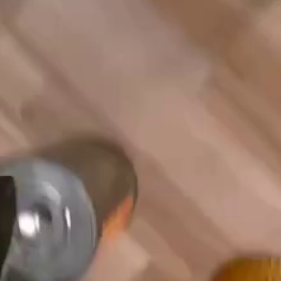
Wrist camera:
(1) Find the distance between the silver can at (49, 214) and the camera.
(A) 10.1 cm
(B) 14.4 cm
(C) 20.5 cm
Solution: C
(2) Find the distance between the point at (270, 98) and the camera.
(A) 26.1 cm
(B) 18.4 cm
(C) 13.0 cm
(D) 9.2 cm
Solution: A
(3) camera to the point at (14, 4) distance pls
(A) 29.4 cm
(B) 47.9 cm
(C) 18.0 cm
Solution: A
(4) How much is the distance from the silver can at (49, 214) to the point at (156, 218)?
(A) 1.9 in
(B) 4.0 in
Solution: B
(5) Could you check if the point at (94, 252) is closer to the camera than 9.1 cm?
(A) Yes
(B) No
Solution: B
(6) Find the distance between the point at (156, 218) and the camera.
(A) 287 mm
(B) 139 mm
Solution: A
